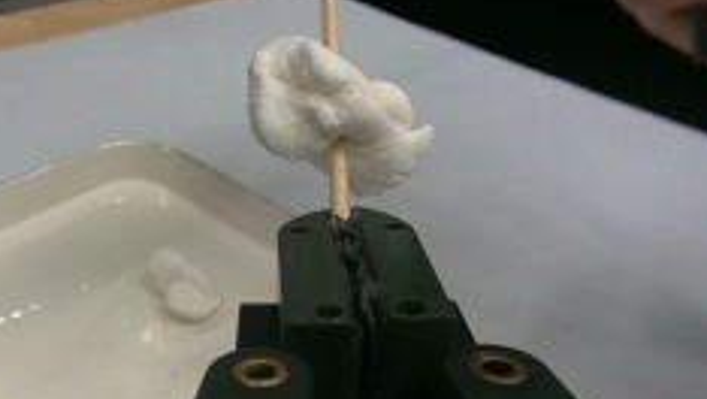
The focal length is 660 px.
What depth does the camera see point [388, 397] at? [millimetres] 81
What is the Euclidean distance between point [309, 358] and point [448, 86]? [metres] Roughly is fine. 0.43
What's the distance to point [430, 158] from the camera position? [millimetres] 395
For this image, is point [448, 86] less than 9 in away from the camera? no
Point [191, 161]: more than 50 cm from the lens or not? no
